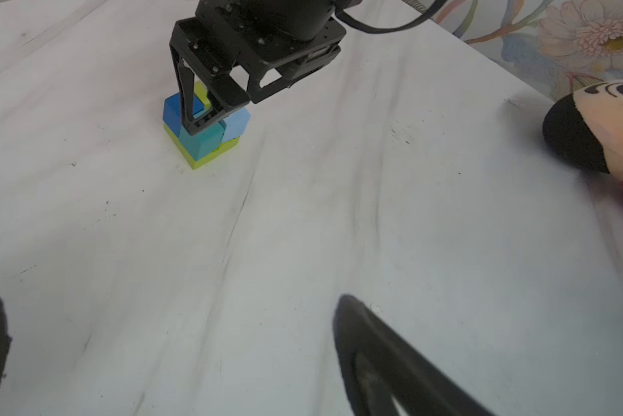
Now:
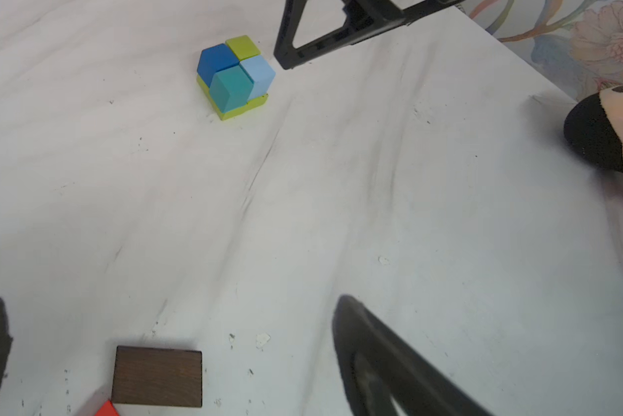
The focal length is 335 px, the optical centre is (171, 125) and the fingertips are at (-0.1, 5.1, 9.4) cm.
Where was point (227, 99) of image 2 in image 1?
[198, 145]
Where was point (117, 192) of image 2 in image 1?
[84, 268]
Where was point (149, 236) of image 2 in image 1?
[121, 316]
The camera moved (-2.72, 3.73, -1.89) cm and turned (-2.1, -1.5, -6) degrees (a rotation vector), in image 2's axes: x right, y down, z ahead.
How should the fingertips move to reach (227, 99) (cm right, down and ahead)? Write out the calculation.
In image 1: (198, 145)
Lens distortion: small
Without the rotation = (198, 145) rotated by (2.1, 1.5, 6) degrees = (205, 136)
Parallax in y = 136 − 99 = 37 px
Pixels from centre = 136 − 125 = 11 px
Depth = (focal length × move down − pixels from centre × move ahead) ÷ parallax = (335 × 3.73 − 11 × (-1.89)) ÷ 37 = (1249.55 − (-20.79)) ÷ 37 = 1270.34 ÷ 37 = 34.3 cm
Right of the camera = (x − centre x) × depth ÷ focal length = (227 − 171) × 34.3 ÷ 335 = 5.7 cm
Down from the camera = (y − centre y) × depth ÷ focal length = (99 − 125) × 34.3 ÷ 335 = -2.7 cm
Offset = (right, down, depth) − fingertips = (5.7, -2.7, 34.3) − (-0.1, 5.1, 9.4) = (5.8, -7.8, 24.9) cm
Would the fingertips close on that exact spot? no
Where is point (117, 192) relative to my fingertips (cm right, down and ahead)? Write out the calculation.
In image 1: (84, 268)
Lens distortion: small, but non-square pixels can throw off triangulation
Depth by eye ≈ 30.4 cm
Right of the camera ≈ -4.9 cm
Down from the camera ≈ 5.6 cm
Offset = (right, down, depth) − fingertips = (-4.9, 5.6, 30.4) − (-0.1, 5.1, 9.4) = (-4.8, 0.5, 21.0) cm
Would the fingertips close on that exact spot? no
